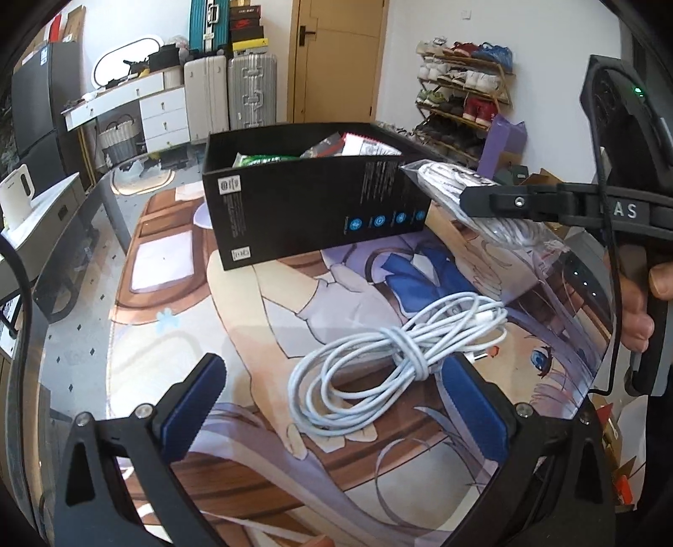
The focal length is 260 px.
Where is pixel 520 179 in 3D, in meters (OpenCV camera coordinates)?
(1.021, -0.556, 1.073)

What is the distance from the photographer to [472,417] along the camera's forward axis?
76mm

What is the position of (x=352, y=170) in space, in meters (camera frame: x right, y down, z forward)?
(0.011, -0.072, 0.159)

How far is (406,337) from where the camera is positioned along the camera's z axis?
124mm

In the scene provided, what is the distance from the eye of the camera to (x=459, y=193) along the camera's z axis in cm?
14.5

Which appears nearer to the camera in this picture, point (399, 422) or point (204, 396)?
point (204, 396)

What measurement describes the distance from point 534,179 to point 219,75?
6.583 feet

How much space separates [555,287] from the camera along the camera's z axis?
0.642ft

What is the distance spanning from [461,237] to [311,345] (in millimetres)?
184

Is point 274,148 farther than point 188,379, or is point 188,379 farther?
point 274,148

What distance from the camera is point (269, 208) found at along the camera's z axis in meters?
0.155

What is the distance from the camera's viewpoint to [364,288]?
0.571 ft

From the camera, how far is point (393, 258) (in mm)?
199

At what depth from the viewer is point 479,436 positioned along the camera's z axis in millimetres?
67

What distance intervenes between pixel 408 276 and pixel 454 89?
1.831 m

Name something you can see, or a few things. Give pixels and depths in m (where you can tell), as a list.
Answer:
- coiled white cable (391, 354)
- bench (253, 303): 0.157 m

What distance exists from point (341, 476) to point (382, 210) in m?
0.179

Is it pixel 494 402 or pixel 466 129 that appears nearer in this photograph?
pixel 494 402
